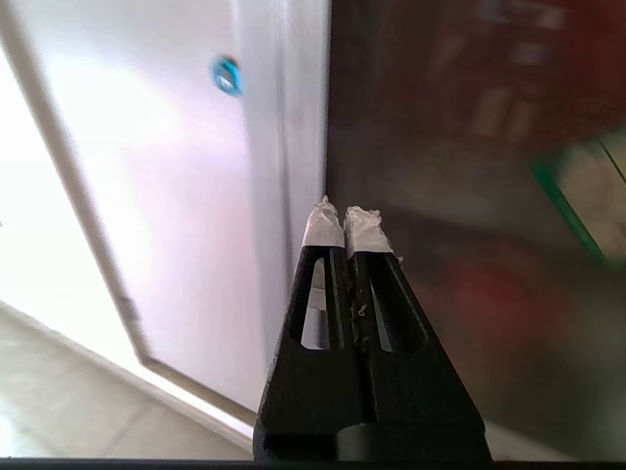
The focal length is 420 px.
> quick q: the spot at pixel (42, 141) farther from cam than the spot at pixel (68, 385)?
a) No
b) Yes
a
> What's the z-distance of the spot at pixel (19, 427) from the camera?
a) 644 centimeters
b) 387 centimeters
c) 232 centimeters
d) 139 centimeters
d
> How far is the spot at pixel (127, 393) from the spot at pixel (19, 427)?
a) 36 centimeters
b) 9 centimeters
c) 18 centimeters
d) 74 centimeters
a
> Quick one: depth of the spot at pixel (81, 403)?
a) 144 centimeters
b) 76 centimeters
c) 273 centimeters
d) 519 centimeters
a
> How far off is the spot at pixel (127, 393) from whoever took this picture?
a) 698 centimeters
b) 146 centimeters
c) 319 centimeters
b
